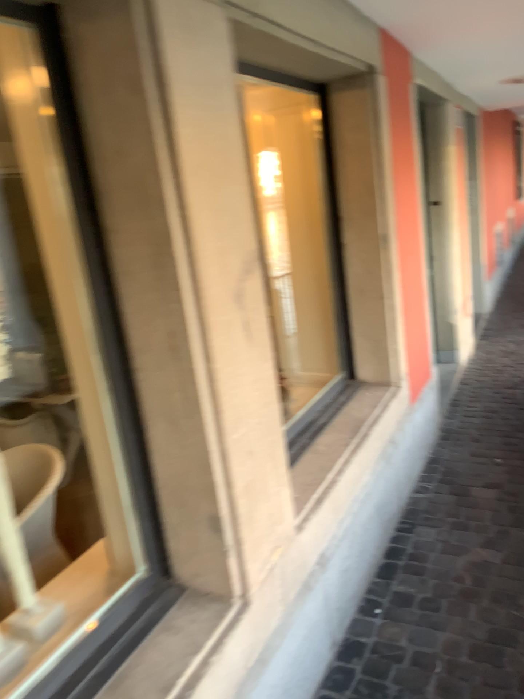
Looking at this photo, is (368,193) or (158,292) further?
(368,193)

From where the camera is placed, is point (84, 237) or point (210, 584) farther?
point (210, 584)

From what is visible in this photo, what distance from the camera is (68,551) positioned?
2.99 meters

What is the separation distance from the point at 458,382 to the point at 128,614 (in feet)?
10.9

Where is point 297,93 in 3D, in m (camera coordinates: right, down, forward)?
(0.15, -1.11, 2.52)

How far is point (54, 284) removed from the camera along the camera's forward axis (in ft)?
4.95

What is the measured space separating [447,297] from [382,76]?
2.31 m

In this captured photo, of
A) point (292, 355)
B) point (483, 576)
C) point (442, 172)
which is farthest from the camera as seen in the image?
point (442, 172)

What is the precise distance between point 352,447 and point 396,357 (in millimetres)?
688

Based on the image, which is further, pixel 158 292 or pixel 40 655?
pixel 40 655

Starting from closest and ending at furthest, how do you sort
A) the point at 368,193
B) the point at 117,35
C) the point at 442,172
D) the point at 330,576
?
the point at 117,35 < the point at 330,576 < the point at 368,193 < the point at 442,172

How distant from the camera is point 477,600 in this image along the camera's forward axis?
2.01 meters

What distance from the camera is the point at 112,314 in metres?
1.32

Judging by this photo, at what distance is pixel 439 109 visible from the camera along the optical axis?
412cm

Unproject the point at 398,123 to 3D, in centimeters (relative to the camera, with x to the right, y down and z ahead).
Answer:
(67, -110, 284)

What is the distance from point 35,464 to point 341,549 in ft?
5.71

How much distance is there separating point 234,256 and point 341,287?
139 cm

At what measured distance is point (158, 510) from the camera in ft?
4.71

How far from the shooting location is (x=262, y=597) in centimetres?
151

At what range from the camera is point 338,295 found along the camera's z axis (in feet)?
9.02

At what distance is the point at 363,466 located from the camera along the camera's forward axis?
2.24 meters

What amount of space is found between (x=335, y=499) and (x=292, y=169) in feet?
5.07

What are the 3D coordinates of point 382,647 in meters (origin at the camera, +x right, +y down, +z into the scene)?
(0.38, 0.96, 1.86)
